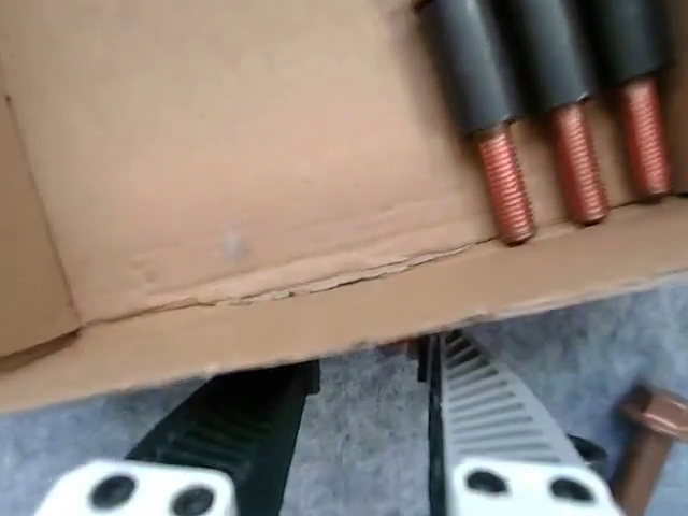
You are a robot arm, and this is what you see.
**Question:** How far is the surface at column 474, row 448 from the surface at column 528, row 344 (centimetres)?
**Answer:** 5.9

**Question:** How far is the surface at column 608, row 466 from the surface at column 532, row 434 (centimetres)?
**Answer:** 6.8

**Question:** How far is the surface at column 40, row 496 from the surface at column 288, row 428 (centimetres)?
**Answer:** 8.0

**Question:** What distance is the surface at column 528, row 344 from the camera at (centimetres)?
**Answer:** 13.2

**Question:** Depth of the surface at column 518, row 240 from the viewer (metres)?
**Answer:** 0.122

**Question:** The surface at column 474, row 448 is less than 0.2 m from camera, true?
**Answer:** yes

